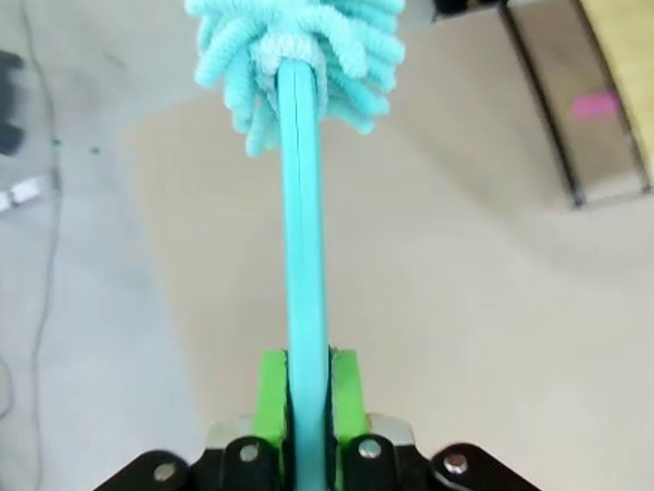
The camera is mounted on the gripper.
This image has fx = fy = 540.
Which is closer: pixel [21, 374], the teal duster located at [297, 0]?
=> the teal duster located at [297, 0]
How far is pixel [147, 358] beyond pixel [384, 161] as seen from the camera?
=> 941 millimeters
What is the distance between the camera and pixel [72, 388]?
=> 1453 millimeters
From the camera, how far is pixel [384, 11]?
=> 144 millimeters
